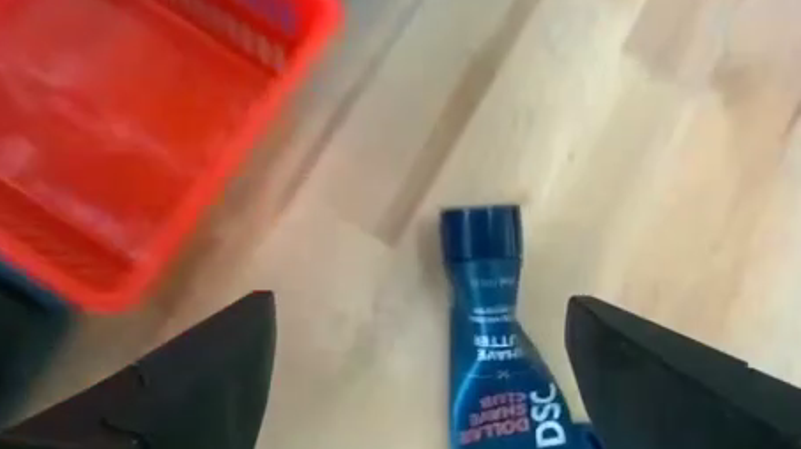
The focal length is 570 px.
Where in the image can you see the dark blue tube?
494,343

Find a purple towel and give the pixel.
The camera can't see the purple towel from here.

